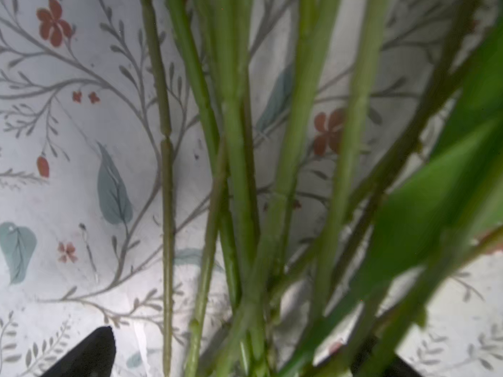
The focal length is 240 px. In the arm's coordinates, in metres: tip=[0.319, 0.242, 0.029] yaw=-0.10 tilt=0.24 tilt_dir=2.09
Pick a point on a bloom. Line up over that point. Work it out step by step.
Bloom: pixel (52, 25)
Where the gripper would land: (232, 321)
Offset right in the picture: about -0.066 m
Offset up in the picture: about 0.109 m
Picture right, in the arm's axes = (cos(yaw), sin(yaw)) = (cos(-0.10), sin(-0.10)) = (0.995, -0.100)
Picture up, in the arm's axes = (-sin(yaw), cos(yaw)) = (0.100, 0.995)
Move = offset right * picture right + offset up * picture up = -0.066 * (0.995, -0.100) + 0.109 * (0.100, 0.995) = (-0.055, 0.115) m
Goal = tip + move = (0.319, 0.242) + (-0.055, 0.115) = (0.264, 0.357) m
Distance to move = sqrt((-0.055)^2 + 0.115^2) = 0.127 m
Lined up before the move (within 0.02 m)? 0.127 >= 0.02, so no
